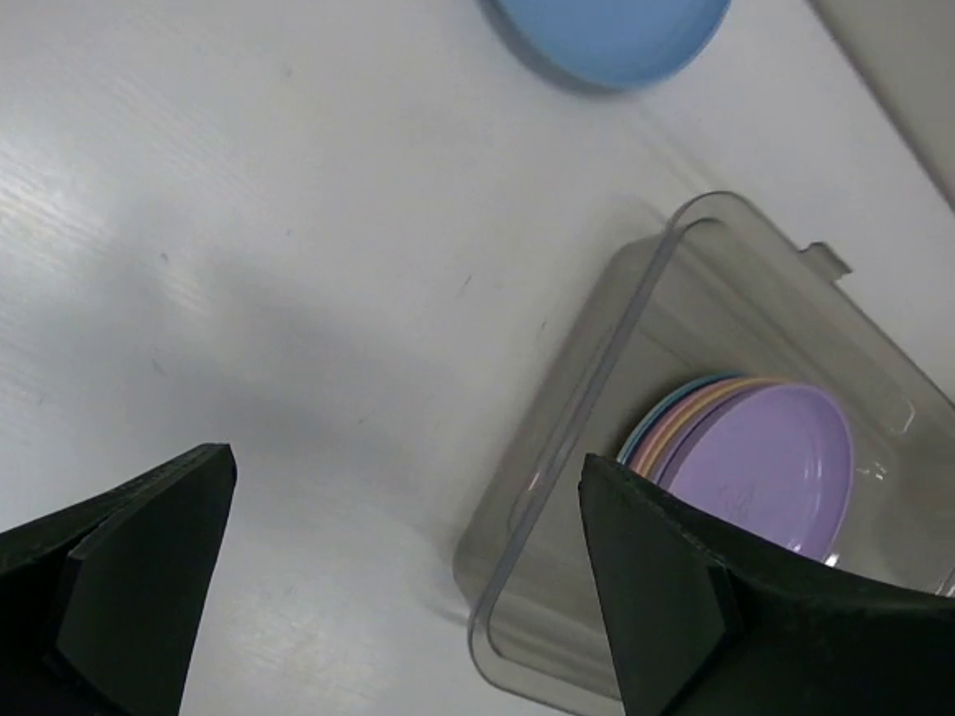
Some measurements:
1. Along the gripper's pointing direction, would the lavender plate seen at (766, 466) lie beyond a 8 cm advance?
yes
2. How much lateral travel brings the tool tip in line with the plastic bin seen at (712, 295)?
22 cm right
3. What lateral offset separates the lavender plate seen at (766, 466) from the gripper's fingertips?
25 cm right
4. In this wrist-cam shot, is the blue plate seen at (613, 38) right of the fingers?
yes
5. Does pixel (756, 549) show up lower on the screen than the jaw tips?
yes
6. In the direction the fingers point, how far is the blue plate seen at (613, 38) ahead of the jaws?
about 34 cm
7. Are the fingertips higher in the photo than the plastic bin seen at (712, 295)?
no
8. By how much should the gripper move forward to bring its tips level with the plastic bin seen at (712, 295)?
about 28 cm
